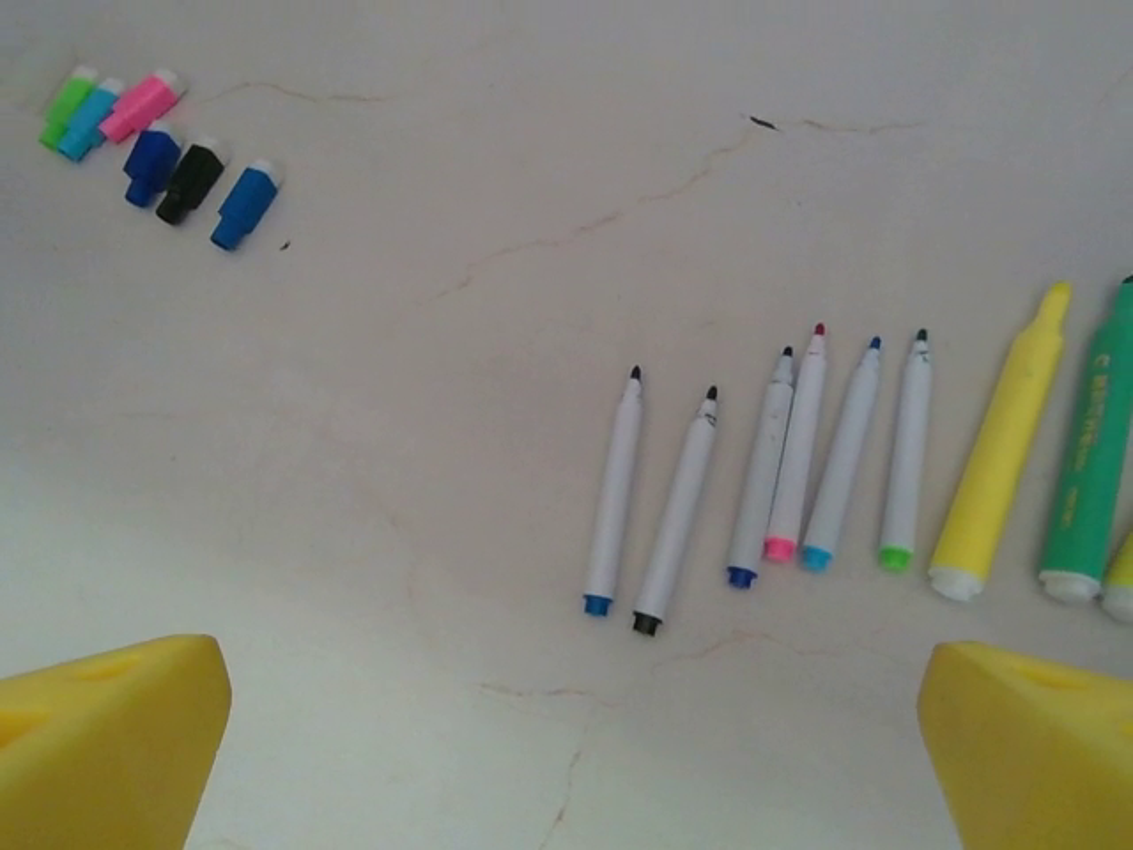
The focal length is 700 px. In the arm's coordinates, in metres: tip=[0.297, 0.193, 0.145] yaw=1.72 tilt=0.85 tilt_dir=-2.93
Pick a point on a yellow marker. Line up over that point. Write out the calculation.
Yellow marker: pixel (1004, 441)
Where the gripper would land: (596, 693)
Offset right in the picture ≈ 0.133 m
Offset up in the picture ≈ 0.077 m
Picture right, in the arm's axes = (cos(yaw), sin(yaw)) = (cos(1.72), sin(1.72)) = (-0.149, 0.989)
Picture up, in the arm's axes = (-sin(yaw), cos(yaw)) = (-0.989, -0.149)
Move = offset right × picture right + offset up × picture up = 0.133 × (-0.149, 0.989) + 0.077 × (-0.989, -0.149) = (-0.096, 0.120) m
New position = tip + move = (0.297, 0.193) + (-0.096, 0.120) = (0.201, 0.313) m
Length of the move = √((-0.096)² + 0.120²) = 0.154 m
Lined up before the move (within 0.02 m)? 0.154 ≥ 0.02, so no
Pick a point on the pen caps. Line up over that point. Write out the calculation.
Pen caps: pixel (149, 163)
Where the gripper would land: (596, 693)
Offset right in the picture ≈ -0.188 m
Offset up in the picture ≈ 0.207 m
Picture right, in the arm's axes = (cos(yaw), sin(yaw)) = (cos(1.72), sin(1.72)) = (-0.149, 0.989)
Picture up, in the arm's axes = (-sin(yaw), cos(yaw)) = (-0.989, -0.149)
Move = offset right × picture right + offset up × picture up = -0.188 × (-0.149, 0.989) + 0.207 × (-0.989, -0.149) = (-0.177, -0.217) m
New position = tip + move = (0.297, 0.193) + (-0.177, -0.217) = (0.120, -0.024) m
Length of the move = √((-0.177)² + (-0.217)²) = 0.280 m
Lined up before the move (within 0.02 m)? 0.280 ≥ 0.02, so no
